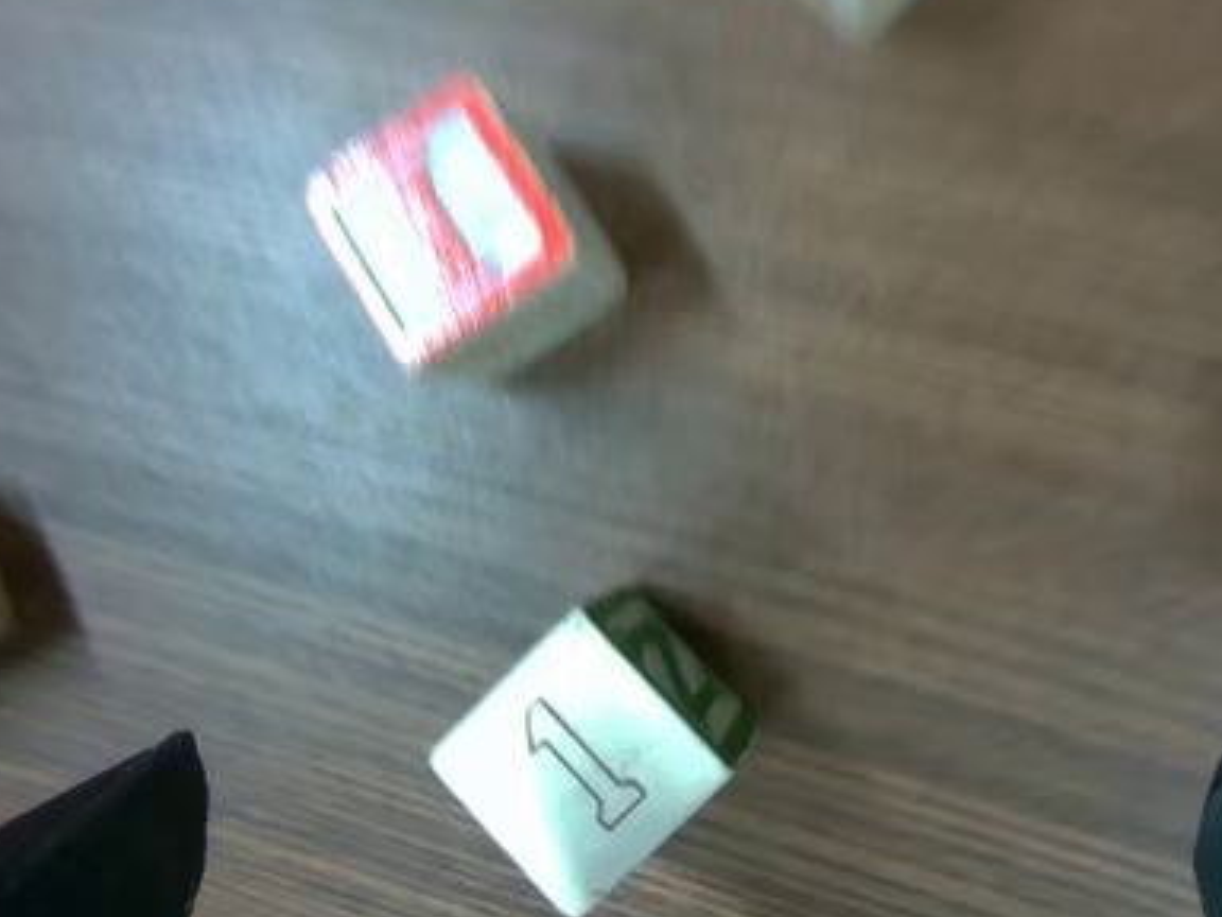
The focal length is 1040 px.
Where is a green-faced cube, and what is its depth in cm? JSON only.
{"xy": [590, 756], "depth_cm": 13.4}
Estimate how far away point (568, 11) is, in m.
0.168
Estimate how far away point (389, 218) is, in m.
0.140
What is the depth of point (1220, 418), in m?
0.151
